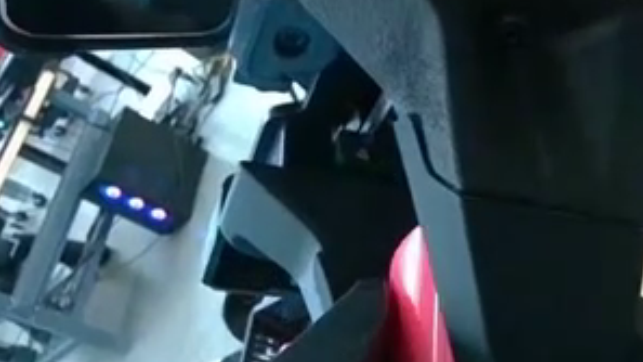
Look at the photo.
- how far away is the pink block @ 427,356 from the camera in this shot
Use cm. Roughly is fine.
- roughly 9 cm
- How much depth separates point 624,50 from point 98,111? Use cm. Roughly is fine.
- roughly 397 cm
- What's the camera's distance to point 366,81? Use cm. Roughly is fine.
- roughly 14 cm
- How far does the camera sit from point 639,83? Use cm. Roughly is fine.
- roughly 9 cm
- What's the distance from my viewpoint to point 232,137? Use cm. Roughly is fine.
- roughly 368 cm
